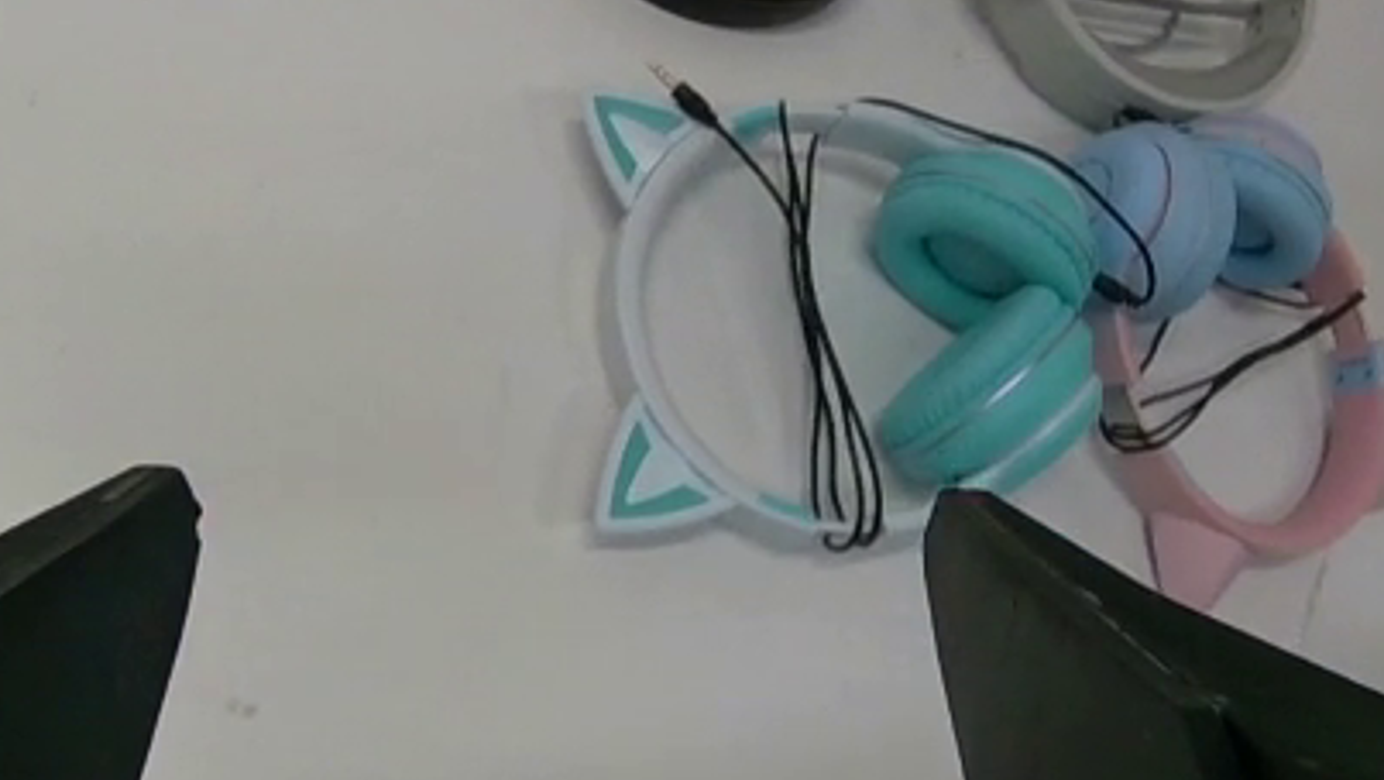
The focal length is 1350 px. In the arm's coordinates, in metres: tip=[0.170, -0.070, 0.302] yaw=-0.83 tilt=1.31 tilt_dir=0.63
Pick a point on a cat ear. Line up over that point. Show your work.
Cat ear: at (657, 493)
Where the gripper would land: (189, 760)
Gap right in the image ≈ 0.145 m
Gap up in the image ≈ 0.098 m
Image right, in the arm's axes = (cos(yaw), sin(yaw)) = (cos(-0.83), sin(-0.83)) = (0.675, -0.738)
Image up, in the arm's axes = (-sin(yaw), cos(yaw)) = (0.738, 0.675)
Move = gap right · image right + gap up · image up = 0.145 · (0.675, -0.738) + 0.098 · (0.738, 0.675) = (0.170, -0.041) m
Goal = tip + move = (0.170, -0.070) + (0.170, -0.041) = (0.340, -0.111) m
Distance to move = √(0.170² + (-0.041)²) = 0.175 m
Lined up before the move (within 0.02 m)? 0.175 ≥ 0.02, so no
